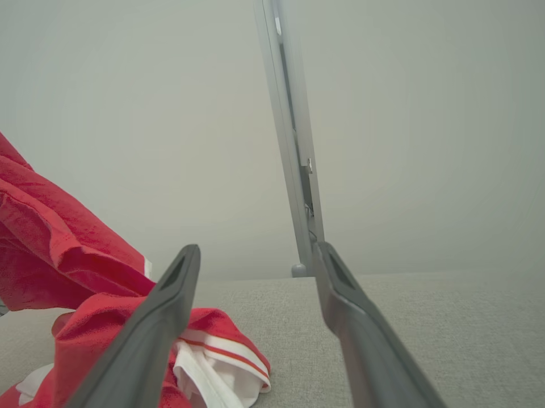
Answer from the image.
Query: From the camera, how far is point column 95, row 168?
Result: The depth is 725 mm.
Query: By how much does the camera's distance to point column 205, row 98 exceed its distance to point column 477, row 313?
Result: 336 mm behind.
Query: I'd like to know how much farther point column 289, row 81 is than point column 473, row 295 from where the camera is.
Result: 277 mm behind.
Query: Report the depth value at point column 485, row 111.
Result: Estimated at 540 mm.
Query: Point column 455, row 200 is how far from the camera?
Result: Somewhere near 595 mm.
